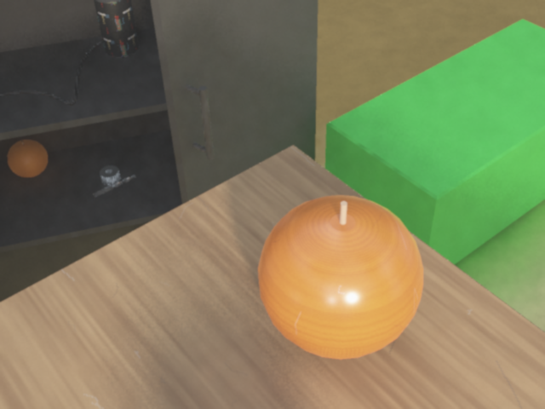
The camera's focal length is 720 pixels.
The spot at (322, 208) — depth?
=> 29.0 centimetres.
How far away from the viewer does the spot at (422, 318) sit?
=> 32.6 centimetres.
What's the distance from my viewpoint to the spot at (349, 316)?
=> 27.2 centimetres.
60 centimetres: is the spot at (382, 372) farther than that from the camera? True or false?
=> False.
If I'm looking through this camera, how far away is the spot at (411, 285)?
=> 28.1 centimetres.
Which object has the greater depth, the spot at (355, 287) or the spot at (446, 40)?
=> The spot at (446, 40).
